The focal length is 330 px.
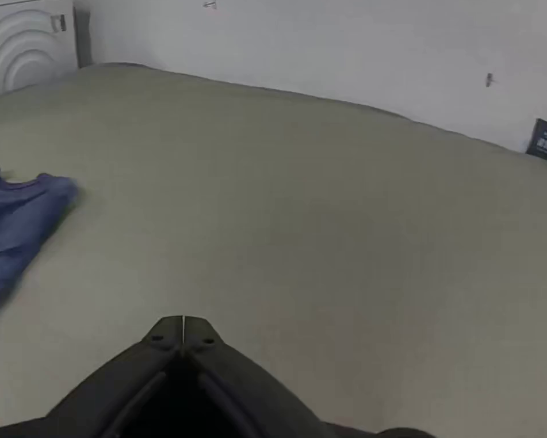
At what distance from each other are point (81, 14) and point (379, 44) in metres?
1.259

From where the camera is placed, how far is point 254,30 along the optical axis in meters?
0.971

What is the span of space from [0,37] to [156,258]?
104.5 centimetres

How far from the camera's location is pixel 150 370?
7.6 cm

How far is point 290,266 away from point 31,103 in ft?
2.687

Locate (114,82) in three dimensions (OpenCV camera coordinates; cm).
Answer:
(-49.6, -43.6, 89.0)

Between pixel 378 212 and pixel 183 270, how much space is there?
302mm

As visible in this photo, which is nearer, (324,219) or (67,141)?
(324,219)

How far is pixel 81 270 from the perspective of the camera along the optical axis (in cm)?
30.7

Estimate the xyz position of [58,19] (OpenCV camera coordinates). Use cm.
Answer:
(-79.3, -77.2, 89.9)

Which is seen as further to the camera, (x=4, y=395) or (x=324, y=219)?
(x=324, y=219)

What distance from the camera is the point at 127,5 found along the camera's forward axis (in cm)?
102.1

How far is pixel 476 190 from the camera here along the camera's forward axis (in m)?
0.600

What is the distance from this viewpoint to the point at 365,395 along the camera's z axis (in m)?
0.260

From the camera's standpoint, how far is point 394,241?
439mm

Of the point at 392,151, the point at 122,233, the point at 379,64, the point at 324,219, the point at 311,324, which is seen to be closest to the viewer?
the point at 311,324

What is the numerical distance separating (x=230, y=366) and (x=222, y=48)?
1.156 m

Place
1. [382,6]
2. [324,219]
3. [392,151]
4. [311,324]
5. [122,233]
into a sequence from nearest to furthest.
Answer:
[311,324]
[122,233]
[324,219]
[392,151]
[382,6]

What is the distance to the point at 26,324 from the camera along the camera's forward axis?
0.780ft

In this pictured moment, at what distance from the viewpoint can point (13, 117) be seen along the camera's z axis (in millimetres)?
593

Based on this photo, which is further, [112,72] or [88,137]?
[112,72]

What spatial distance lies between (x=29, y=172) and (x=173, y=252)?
1.020ft

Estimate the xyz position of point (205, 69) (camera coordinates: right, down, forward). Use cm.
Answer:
(-23.4, -54.9, 109.6)
